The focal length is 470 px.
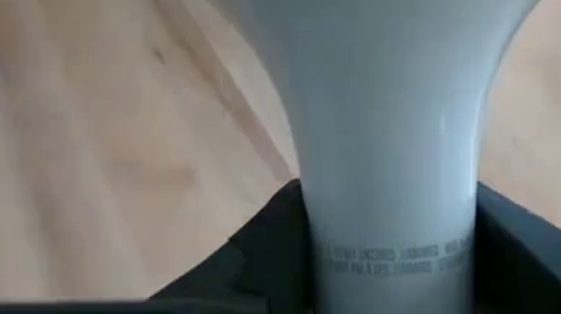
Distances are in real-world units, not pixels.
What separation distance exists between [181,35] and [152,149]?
0.09 meters

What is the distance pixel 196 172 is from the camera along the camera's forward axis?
0.869 feet

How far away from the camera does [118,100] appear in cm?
29.9

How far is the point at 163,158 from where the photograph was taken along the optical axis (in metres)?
0.27

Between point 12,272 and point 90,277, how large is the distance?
41 mm

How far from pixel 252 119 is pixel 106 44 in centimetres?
12.2

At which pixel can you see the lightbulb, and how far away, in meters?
(379, 31), 0.066 meters

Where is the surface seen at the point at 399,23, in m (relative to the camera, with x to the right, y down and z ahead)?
(0.017, -0.019, 0.065)

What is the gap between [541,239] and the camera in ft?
0.23

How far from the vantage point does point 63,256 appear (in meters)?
0.25

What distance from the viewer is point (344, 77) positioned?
7.1 centimetres

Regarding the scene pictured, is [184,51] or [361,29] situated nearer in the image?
[361,29]

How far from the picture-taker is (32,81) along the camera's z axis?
317mm

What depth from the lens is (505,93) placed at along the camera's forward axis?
0.26m

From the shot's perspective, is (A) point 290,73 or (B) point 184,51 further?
(B) point 184,51

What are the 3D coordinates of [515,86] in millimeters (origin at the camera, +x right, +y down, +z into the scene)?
(139, -42, 260)

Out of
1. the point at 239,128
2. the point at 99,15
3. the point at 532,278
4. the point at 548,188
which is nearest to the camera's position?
the point at 532,278
